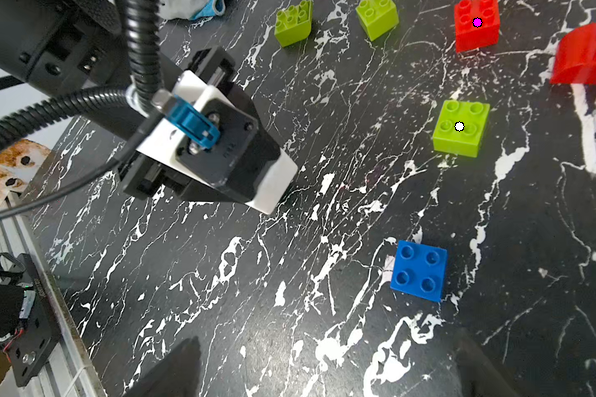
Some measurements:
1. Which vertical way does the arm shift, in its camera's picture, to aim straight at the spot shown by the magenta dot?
up
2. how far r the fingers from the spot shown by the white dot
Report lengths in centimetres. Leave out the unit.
17.1
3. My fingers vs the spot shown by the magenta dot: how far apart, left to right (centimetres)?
right 11.7
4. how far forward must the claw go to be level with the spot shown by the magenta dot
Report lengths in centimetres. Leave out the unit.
19.8
